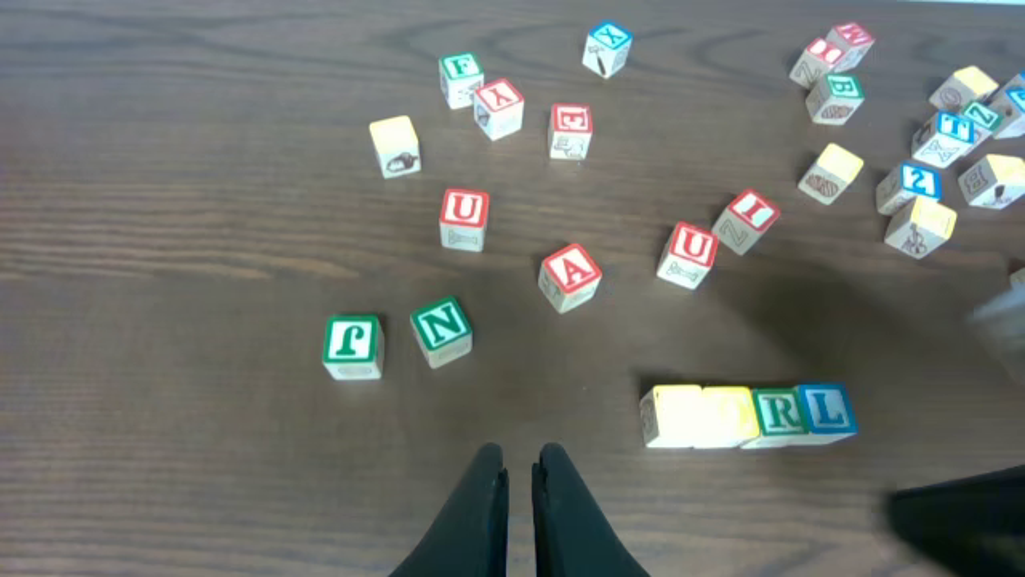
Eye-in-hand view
width (the green-lettered cube at pixel (354,337)) = 34 mm
